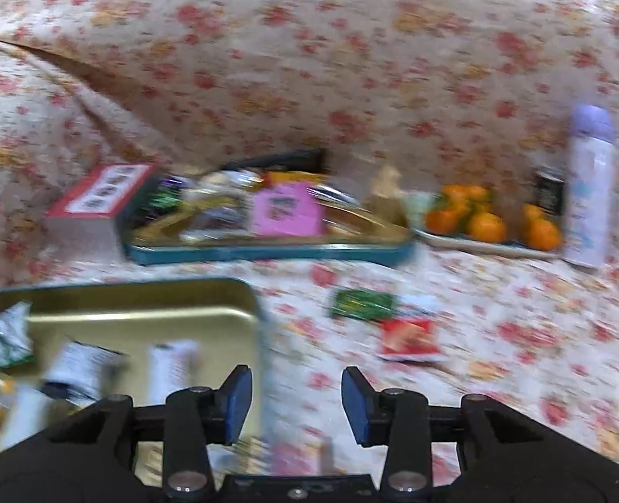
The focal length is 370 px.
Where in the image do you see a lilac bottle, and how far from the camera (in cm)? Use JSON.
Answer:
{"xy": [589, 189], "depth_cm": 33.6}

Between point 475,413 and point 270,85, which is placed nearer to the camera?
point 475,413

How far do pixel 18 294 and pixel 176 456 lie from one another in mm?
335

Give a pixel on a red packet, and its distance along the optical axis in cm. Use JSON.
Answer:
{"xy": [408, 337], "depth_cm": 26.3}

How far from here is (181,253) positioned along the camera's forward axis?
34.8cm

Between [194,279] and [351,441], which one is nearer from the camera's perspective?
[351,441]

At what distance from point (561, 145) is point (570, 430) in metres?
0.372

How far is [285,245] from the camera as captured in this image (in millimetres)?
350

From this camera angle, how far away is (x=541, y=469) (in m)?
0.049

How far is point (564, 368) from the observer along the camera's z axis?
23.7 centimetres

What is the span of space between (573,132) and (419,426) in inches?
17.48

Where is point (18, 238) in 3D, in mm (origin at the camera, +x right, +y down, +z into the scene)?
(-345, -24, 346)

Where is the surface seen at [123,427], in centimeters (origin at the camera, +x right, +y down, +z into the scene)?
(-4.1, 3.8, 6.8)

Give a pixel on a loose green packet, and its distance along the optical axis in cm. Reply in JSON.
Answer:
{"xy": [361, 303], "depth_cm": 30.3}

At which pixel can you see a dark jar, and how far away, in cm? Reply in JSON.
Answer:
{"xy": [549, 191], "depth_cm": 40.3}

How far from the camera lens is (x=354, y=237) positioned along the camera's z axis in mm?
354

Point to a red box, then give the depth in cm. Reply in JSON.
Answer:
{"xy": [100, 199], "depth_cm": 37.2}

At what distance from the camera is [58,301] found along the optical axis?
0.932 ft

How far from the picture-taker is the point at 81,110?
1.371 feet

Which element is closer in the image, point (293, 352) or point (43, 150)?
point (293, 352)

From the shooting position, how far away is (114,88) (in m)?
0.431

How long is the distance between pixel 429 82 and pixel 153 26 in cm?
33.9

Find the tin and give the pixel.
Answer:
(256, 316)
